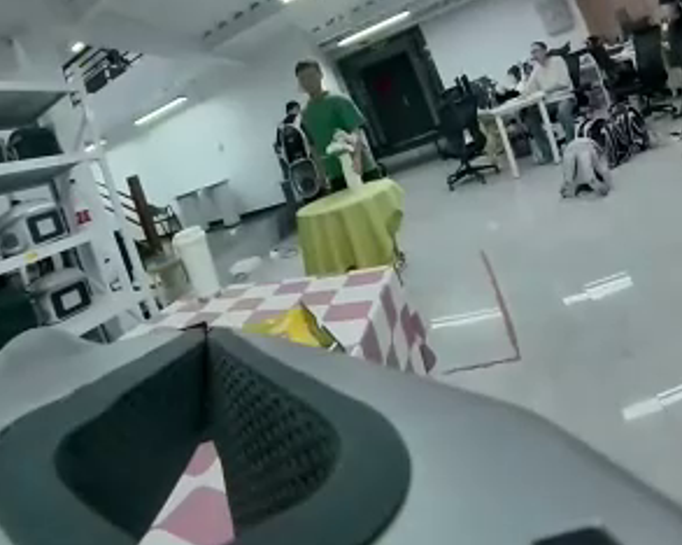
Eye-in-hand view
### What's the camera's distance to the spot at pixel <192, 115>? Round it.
459cm

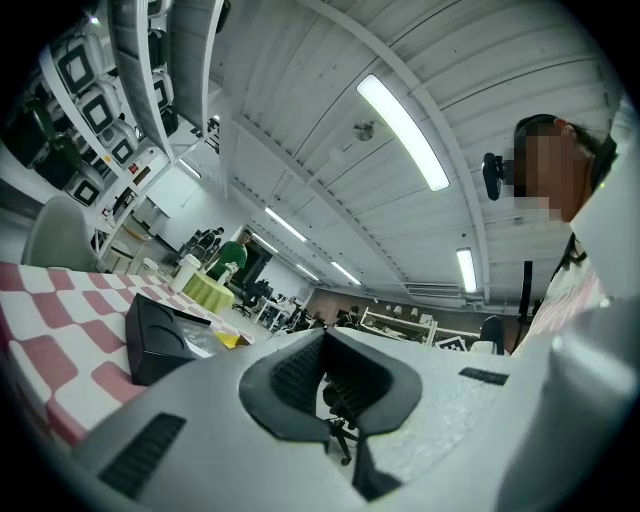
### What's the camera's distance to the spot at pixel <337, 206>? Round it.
266cm

